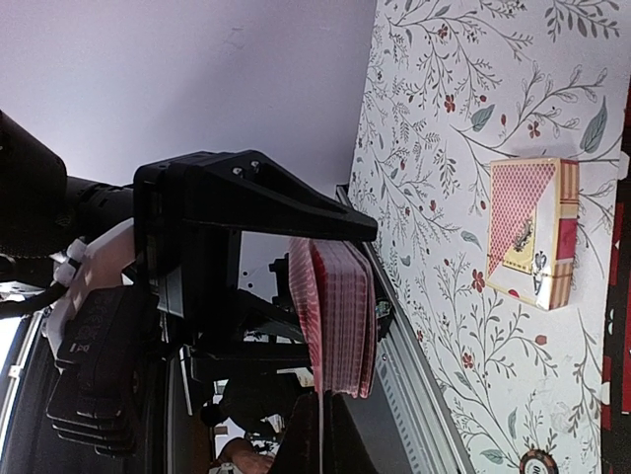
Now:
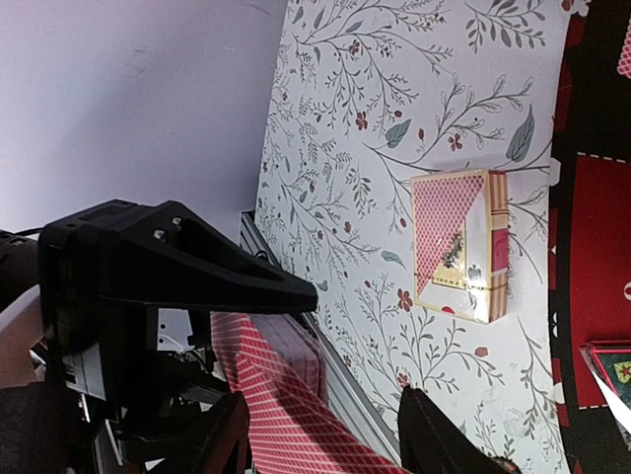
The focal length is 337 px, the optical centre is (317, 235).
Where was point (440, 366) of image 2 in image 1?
[502, 350]
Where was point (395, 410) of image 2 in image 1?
[456, 389]
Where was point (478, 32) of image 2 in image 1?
[556, 20]
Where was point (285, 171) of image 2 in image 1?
[378, 148]
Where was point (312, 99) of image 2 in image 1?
[404, 79]
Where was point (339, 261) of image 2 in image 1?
[423, 237]
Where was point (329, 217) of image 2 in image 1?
[417, 195]
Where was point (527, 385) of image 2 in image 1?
[578, 380]
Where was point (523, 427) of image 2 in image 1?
[567, 423]
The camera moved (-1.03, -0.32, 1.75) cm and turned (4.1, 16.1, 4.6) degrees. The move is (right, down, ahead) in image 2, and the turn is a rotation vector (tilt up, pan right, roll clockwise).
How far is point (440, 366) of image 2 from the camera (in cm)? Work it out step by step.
Same point in image 1: (502, 350)
Lens distortion: too large to triangulate
Estimated depth ≈ 23.7 cm
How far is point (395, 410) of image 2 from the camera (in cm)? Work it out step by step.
Same point in image 1: (456, 389)
Lens distortion: too large to triangulate
Estimated depth ≈ 28.7 cm
